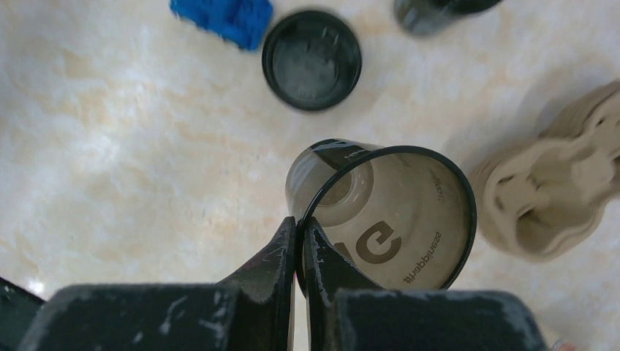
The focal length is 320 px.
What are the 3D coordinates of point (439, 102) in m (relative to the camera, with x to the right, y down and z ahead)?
(0.147, -0.085, 0.359)

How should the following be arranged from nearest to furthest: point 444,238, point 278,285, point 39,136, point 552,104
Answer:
point 278,285 < point 444,238 < point 39,136 < point 552,104

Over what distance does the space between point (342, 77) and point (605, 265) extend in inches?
15.92

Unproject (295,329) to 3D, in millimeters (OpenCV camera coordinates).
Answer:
(-4, 41, 84)

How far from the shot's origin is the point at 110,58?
33.2 centimetres

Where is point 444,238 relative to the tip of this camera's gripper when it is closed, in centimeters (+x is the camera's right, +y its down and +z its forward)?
(7.2, 1.0, 1.0)

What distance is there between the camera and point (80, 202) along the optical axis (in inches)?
13.53

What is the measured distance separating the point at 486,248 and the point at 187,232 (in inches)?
13.85

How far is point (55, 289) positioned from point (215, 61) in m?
0.31

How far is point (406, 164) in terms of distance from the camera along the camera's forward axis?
17.0 cm

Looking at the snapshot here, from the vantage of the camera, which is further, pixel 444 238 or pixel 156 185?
pixel 156 185

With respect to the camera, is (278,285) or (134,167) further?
(134,167)

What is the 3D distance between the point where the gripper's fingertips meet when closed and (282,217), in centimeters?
21.2

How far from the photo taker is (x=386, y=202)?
0.18 metres

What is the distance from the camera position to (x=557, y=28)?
36.0cm

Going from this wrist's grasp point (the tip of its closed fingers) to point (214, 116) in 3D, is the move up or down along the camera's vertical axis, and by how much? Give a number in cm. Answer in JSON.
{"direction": "up", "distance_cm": 8.7}

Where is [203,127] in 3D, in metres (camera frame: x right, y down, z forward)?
(-0.117, -0.055, 0.345)

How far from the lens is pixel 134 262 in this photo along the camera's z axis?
353mm

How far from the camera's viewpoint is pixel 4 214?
0.34 m

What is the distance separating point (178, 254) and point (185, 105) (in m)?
0.17

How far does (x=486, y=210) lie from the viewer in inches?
11.43

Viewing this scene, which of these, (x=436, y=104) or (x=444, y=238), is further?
(x=436, y=104)

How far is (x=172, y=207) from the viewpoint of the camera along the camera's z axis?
1.149 ft

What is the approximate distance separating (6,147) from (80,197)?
0.295 ft

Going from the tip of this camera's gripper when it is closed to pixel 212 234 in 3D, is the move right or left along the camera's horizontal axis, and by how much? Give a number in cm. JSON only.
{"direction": "left", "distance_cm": 10.6}

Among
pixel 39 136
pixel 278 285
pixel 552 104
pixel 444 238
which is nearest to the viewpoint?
pixel 278 285
